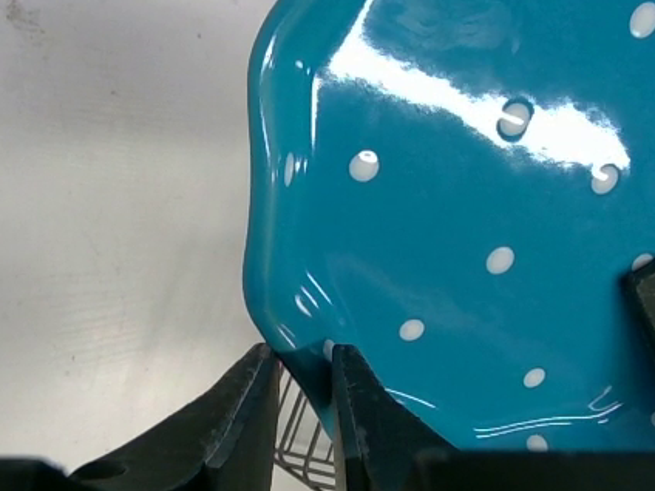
Report the point-to-point distance between the surface at 539,326 and the surface at 342,295. Answer: 6.4cm
what is distance of the surface at 348,213 to the camera Answer: 14.8cm
Estimate how far from the lens the surface at 539,326 is. Answer: 17.6cm
How far is the surface at 442,19 from me, looking through this camera? Answer: 13.8cm
What is the true 3D distance from the surface at 556,226 to the surface at 348,213? Answer: 5.9cm
Which is the more faraway one, the surface at 556,226 or the surface at 243,227? Answer: The surface at 243,227
what is distance of the surface at 286,77 to the camera Answer: 13.6cm
